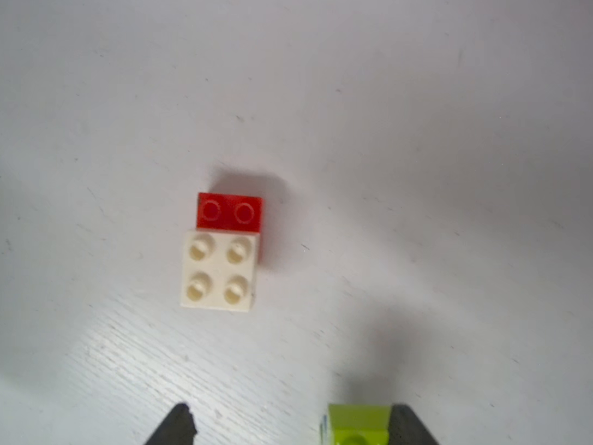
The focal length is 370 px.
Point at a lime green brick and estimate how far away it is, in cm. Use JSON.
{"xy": [357, 425], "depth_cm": 14.3}
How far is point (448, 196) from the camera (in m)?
0.192
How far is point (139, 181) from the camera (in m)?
0.191
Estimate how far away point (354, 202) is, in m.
0.192
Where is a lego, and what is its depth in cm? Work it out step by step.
Position in the image: (219, 256)
Edge pixels: (216, 308), (222, 231)
Apparent size = √((222 - 216)² + (308 - 231)²) = 77 px
Real size ≈ 3.1 cm
Depth = focal length · real size / apparent size = 370 · 3.1 / 77 = 14.9 cm
